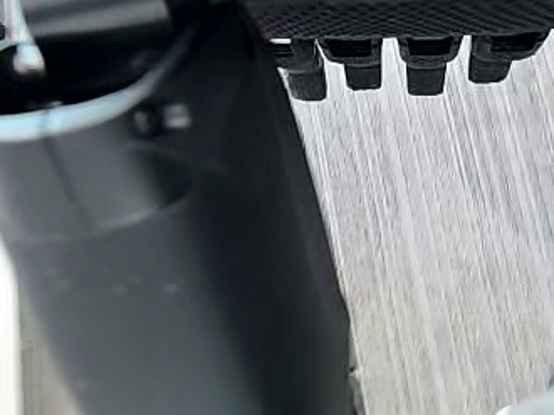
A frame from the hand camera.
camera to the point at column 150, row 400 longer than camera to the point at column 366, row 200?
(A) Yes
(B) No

B

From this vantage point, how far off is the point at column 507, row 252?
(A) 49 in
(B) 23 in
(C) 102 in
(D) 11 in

B

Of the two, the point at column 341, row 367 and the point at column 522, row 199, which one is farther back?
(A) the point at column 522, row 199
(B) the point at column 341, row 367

A

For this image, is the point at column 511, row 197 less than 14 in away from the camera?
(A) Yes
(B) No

B

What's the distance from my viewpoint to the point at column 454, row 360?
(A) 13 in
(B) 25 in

B

